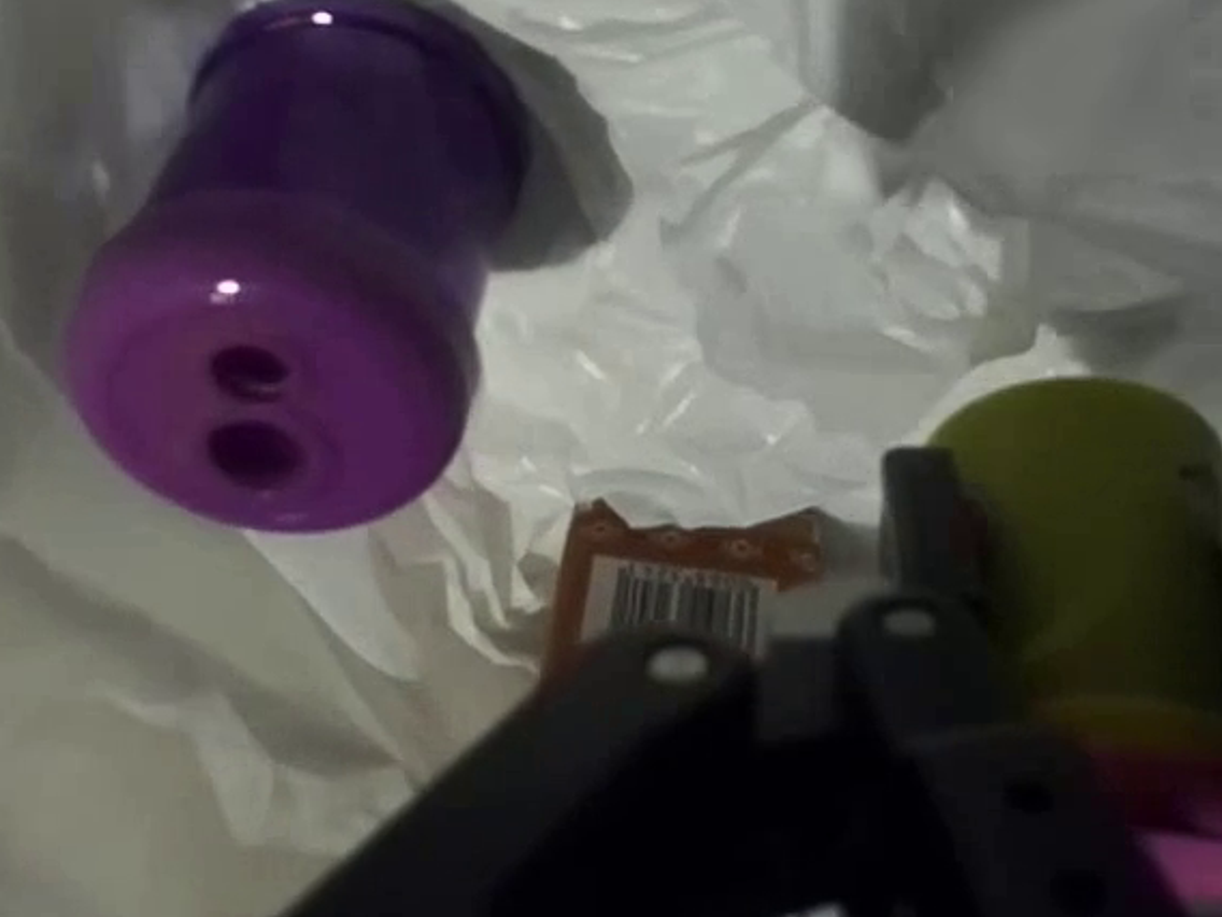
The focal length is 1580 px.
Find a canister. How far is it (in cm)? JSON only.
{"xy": [300, 263], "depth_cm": 17.2}
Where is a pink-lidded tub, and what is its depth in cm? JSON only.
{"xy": [1117, 629], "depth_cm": 15.0}
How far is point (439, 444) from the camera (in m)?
0.185
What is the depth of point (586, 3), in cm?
19.6
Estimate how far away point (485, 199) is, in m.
0.205
